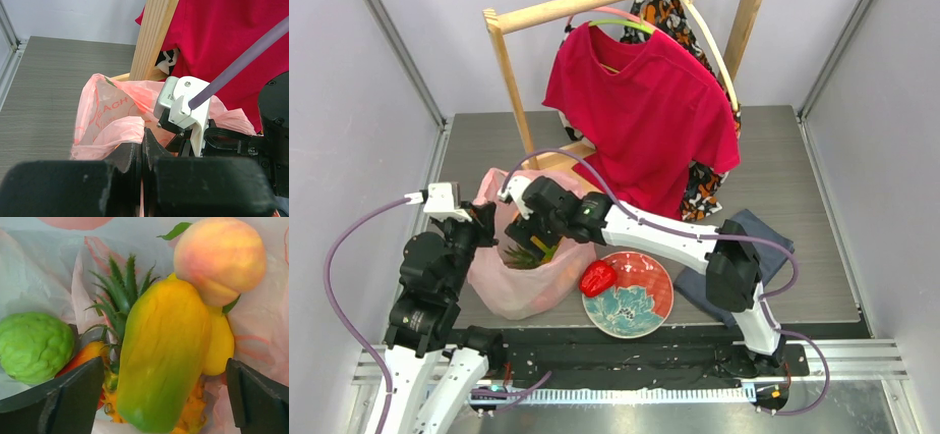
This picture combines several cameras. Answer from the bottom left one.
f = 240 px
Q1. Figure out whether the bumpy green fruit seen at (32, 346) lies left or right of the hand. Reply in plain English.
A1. To grasp the bumpy green fruit seen at (32, 346), the jaws have to slide left.

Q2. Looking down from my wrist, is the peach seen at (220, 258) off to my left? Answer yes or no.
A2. no

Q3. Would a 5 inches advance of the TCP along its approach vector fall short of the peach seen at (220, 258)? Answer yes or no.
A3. no

